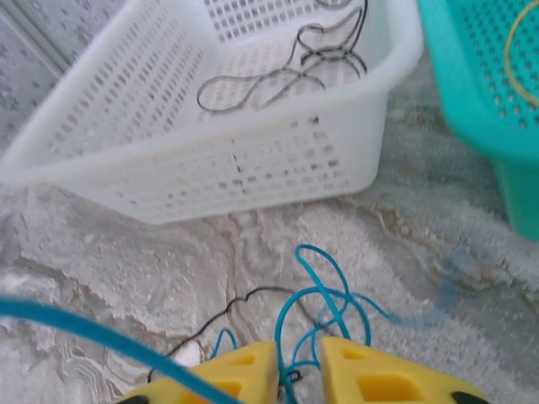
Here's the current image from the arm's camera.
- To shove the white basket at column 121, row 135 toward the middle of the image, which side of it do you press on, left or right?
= left
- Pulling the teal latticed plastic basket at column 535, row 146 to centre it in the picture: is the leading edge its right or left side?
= left
